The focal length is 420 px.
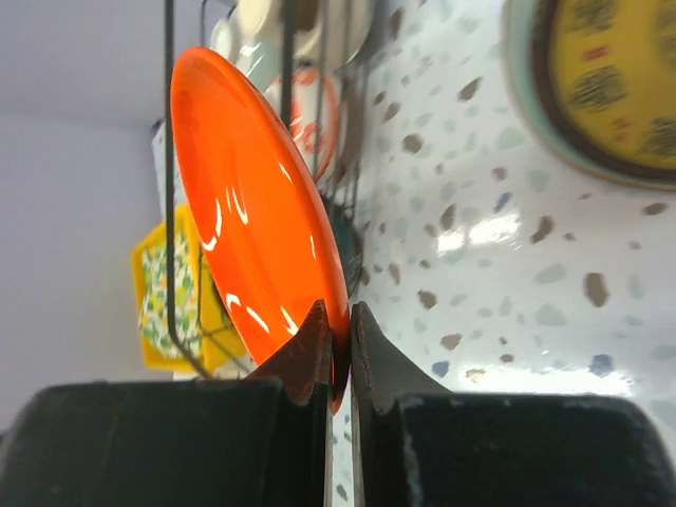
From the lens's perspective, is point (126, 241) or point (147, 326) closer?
point (147, 326)

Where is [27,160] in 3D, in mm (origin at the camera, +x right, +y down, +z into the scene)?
(-611, -192, 788)

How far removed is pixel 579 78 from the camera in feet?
0.69

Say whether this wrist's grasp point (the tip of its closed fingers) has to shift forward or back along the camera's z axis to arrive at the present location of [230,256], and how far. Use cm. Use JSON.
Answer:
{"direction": "forward", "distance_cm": 7.4}

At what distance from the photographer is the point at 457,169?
30.8 cm

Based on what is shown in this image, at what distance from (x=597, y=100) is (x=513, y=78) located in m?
0.06

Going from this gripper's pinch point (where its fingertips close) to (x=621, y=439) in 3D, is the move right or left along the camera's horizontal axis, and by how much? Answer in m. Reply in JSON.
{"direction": "right", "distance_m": 0.022}

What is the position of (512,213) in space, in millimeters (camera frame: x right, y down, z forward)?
(111, -31, 278)

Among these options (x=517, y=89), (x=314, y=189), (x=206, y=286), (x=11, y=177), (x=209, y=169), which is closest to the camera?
(x=314, y=189)

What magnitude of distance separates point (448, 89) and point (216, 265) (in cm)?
21.3

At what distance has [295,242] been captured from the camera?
0.17 m

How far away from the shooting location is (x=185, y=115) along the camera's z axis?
18.9 cm

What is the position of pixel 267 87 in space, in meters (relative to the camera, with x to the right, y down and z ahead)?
(-0.079, -0.173, 0.414)

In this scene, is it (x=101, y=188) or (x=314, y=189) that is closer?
(x=314, y=189)

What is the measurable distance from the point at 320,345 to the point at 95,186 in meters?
0.93

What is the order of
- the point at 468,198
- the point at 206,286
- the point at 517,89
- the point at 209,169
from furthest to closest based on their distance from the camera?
1. the point at 206,286
2. the point at 468,198
3. the point at 517,89
4. the point at 209,169

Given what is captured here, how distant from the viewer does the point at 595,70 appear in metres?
0.21

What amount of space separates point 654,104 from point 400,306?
0.23m

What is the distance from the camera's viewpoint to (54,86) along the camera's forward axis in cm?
70.8

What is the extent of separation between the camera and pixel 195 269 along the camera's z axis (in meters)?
0.58

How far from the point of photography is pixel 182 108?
0.19m

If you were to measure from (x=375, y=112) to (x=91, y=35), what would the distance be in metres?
0.50

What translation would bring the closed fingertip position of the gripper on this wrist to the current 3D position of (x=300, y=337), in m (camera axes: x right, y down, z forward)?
(-0.010, 0.002, -0.043)

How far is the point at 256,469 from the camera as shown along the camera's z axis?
0.111 feet

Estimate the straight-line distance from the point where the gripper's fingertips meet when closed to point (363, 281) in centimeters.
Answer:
25.1

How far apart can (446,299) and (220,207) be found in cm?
19.0

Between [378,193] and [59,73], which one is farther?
[59,73]
